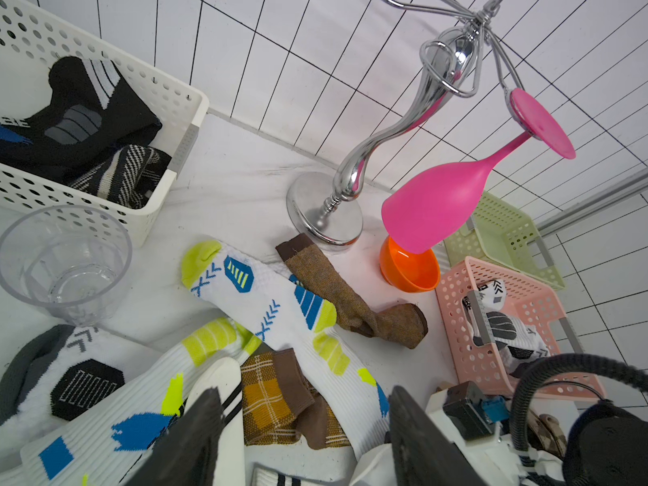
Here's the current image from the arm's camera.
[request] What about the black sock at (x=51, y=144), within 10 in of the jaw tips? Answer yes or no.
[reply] no
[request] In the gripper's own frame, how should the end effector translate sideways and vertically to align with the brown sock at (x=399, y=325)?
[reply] Move the gripper 156 mm to the right and 199 mm down.
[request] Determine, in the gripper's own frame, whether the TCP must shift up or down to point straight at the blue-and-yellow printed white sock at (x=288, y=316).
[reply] The gripper should go down.
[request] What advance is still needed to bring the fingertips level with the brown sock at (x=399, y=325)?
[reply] 252 mm in the pointing direction.
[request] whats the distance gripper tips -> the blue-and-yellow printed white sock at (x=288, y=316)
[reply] About 248 mm straight-line.
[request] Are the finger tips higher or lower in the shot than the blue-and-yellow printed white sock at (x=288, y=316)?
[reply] In the shot, the finger tips appear lower than the blue-and-yellow printed white sock at (x=288, y=316).
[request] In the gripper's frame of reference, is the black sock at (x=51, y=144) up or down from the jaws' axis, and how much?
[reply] In the end effector's frame, the vertical correction needed to align with the black sock at (x=51, y=144) is 45 mm up.
